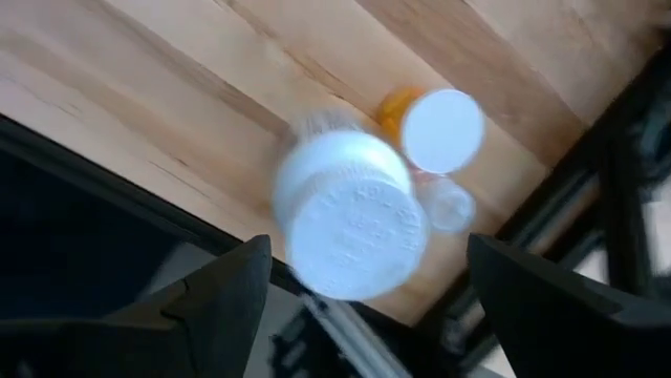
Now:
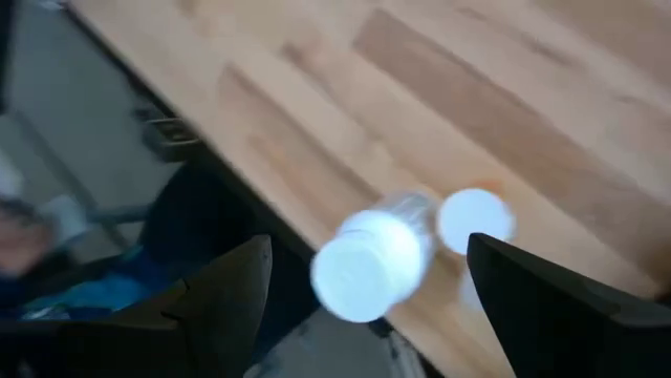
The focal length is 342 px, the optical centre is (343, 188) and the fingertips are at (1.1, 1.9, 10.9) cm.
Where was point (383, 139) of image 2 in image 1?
[274, 34]
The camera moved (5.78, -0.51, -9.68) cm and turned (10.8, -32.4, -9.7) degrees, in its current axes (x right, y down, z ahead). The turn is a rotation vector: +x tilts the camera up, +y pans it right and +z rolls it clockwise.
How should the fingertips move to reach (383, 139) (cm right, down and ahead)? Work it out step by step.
In image 1: (274, 34)
Lens distortion: small
Corrected for the turn = (274, 34) rotated by (-10.8, 32.4, 9.7) degrees = (494, 107)
Disparity in x = 494 - 383 = 111 px
Pixels from centre = 494 - 343 = 151 px
Depth = (focal length × move right - pixels from centre × move ahead) / disparity = (342 × 5.78 - 151 × (-9.68)) / 111 = (1976.76 - (-1461.68)) / 111 = 3438.44 / 111 = 31.0 cm
Right of the camera = (x - centre x) × depth / focal length = (383 - 343) × 31.0 / 342 = 3.6 cm
Down from the camera = (y - centre y) × depth / focal length = (139 - 188) × 31.0 / 342 = -4.4 cm
Offset = (right, down, depth) - fingertips = (3.6, -4.4, 31.0) - (1.1, 1.9, 10.9) = (2.5, -6.3, 20.1) cm
Is that point where the fingertips would close? no
